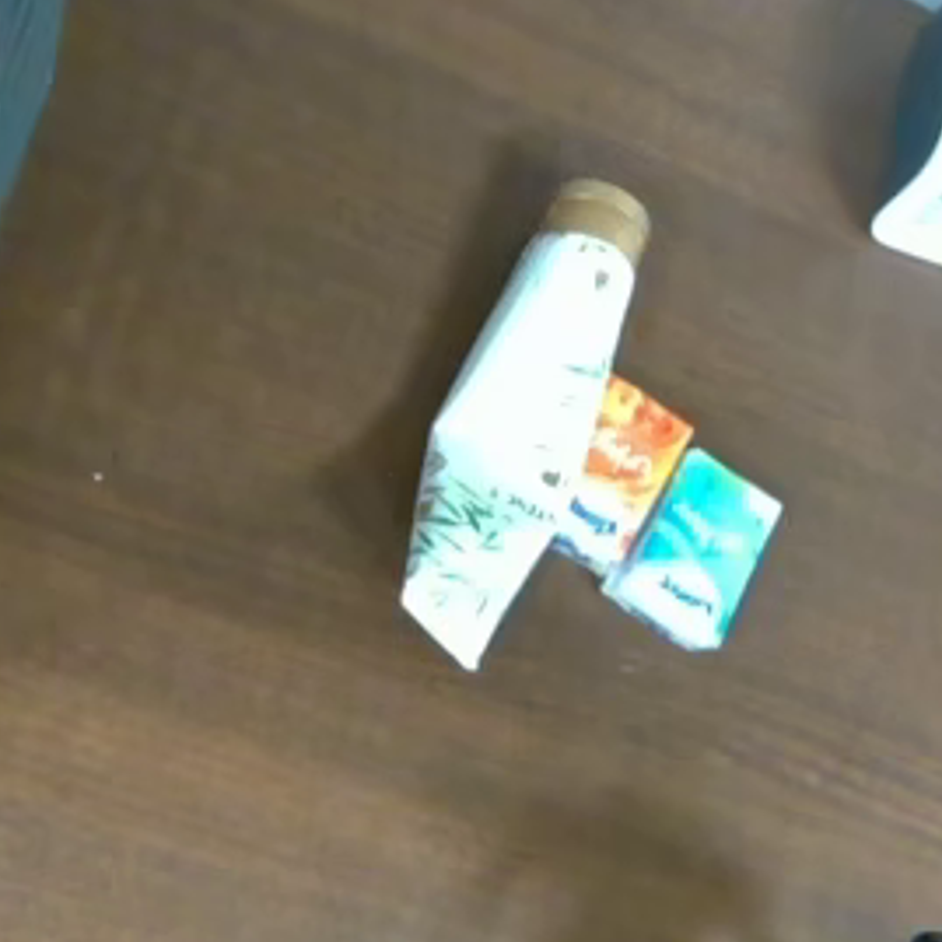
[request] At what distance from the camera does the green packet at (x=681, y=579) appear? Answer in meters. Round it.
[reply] 0.49 m
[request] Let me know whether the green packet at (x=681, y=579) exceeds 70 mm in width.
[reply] no
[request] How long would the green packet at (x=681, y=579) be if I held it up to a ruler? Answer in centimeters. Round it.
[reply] 8 cm
